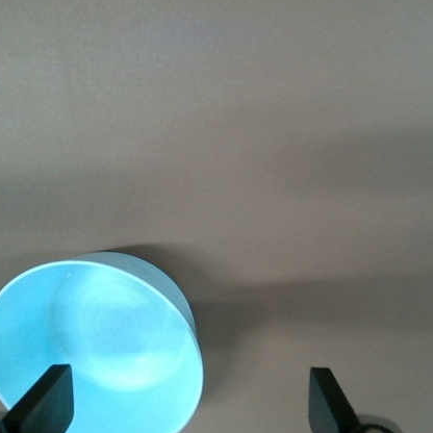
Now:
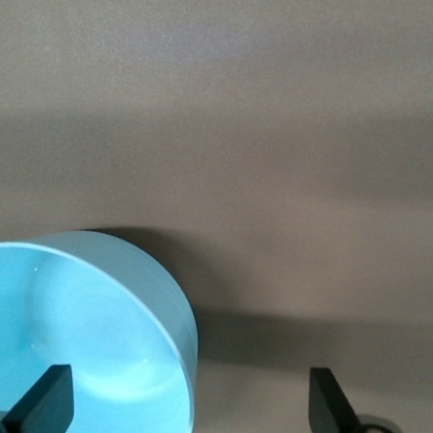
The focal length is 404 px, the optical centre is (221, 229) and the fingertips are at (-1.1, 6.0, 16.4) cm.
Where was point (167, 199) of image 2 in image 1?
[170, 220]
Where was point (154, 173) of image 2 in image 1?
[157, 201]
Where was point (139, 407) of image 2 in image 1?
[148, 392]
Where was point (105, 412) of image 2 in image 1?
[121, 400]
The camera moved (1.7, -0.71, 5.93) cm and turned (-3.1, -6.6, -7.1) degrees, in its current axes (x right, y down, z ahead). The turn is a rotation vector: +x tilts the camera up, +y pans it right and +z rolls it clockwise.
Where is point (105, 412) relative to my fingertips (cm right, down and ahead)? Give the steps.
Same point in image 1: (121, 400)
Lens distortion: small
Without the rotation = (121, 400) rotated by (3.1, 6.6, 7.1) degrees = (153, 361)
Disparity in y = 361 - 412 = -51 px
Pixels from centre = 361 - 229 = 132 px
Depth = (focal length * move down - pixels from centre * move ahead) / disparity = (404 * (-0.71) - 132 * 5.93) / (-51) = (-286.84 - 782.76) / (-51) = -1069.6 / (-51) = 21.0 cm
Right of the camera = (x - centre x) * depth / focal length = (105 - 221) * 21.0 / 404 = -6.0 cm
Down from the camera = (y - centre y) * depth / focal length = (412 - 229) * 21.0 / 404 = 9.5 cm
Offset = (right, down, depth) - fingertips = (-6.0, 9.5, 21.0) - (-1.1, 6.0, 16.4) = (-4.9, 3.5, 4.6) cm
If I closed now, would that point be between the fingertips? no
